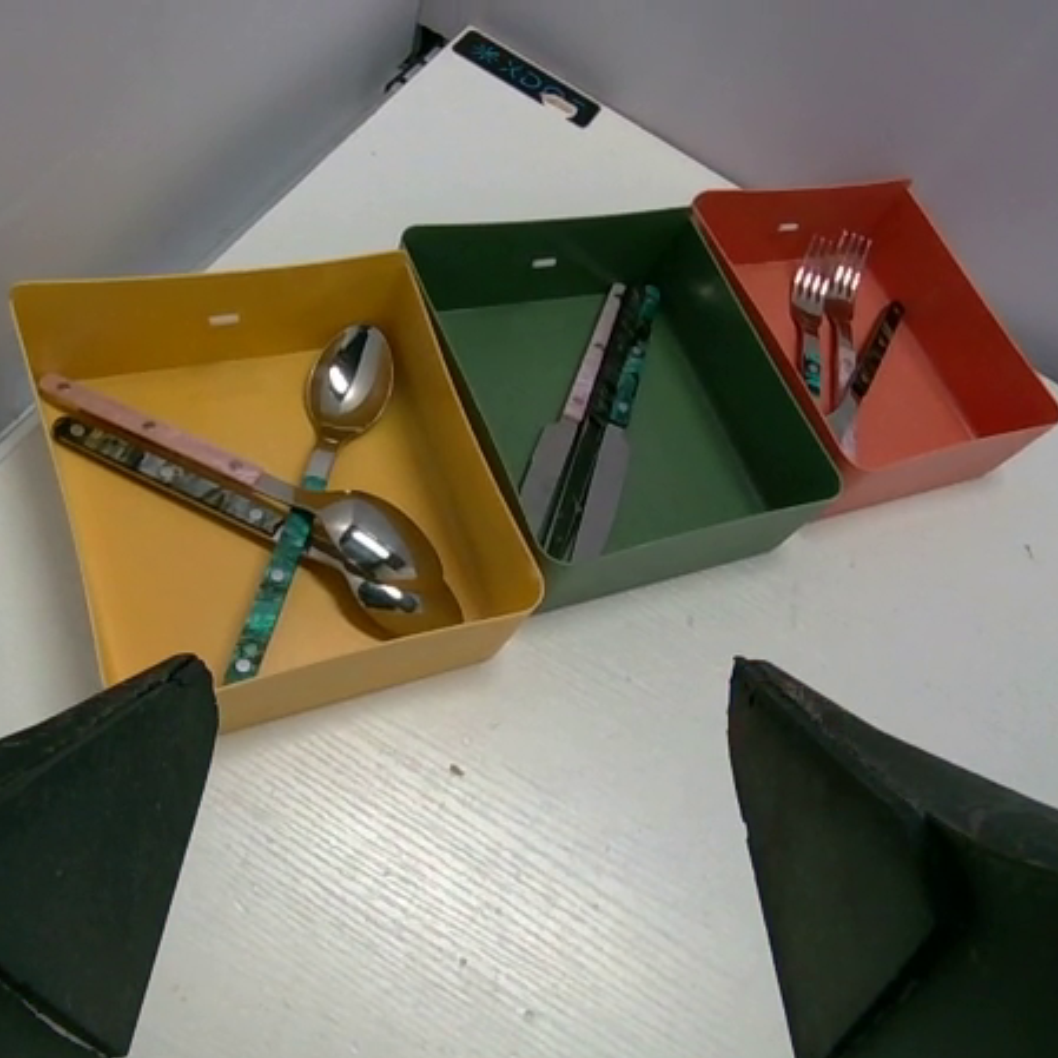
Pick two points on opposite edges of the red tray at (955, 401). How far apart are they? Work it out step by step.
Real size: about 20.8 cm
Opposite edges: (824, 190), (952, 481)
Size in pixels = sqrt((952 - 824)^2 + (481 - 190)^2) = 318 px
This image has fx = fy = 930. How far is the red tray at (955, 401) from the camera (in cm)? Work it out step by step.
Distance = focal length * real size / size in pixels = 930 * 20.8 / 318 = 60.8 cm
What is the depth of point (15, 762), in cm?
9.7
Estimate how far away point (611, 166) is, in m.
0.638
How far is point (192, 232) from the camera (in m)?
0.544
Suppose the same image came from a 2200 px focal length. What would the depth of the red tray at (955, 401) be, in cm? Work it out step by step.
Distance = focal length * real size / size in pixels = 2200 * 20.8 / 318 = 143.9 cm
